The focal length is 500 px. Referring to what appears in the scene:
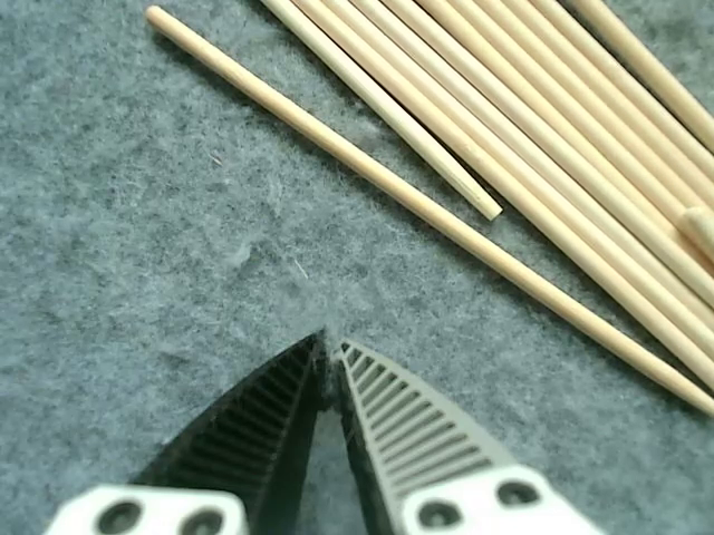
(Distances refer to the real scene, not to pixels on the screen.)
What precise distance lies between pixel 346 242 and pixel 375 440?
0.197 feet

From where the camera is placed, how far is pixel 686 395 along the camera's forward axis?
128mm

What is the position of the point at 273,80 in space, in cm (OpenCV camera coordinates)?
(-2.4, -5.3, 14.3)

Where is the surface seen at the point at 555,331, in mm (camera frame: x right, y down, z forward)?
(52, 17, 134)

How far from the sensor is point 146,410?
5.24 inches

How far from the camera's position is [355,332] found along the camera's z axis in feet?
0.440

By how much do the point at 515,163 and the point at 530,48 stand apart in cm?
3.3

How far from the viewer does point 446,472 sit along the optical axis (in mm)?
81

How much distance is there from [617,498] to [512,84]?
11.2cm

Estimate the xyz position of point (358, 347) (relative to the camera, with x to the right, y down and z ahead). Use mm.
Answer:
(0, 19, 122)

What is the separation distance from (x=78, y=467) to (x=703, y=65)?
0.203 metres

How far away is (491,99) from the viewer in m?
0.139

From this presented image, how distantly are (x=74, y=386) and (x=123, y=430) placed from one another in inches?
0.71

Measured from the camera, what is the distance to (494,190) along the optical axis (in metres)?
0.138

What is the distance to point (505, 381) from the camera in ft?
0.434

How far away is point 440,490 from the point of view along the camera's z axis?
0.073 metres

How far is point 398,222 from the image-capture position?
13.7cm

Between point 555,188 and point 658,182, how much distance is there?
0.090 feet
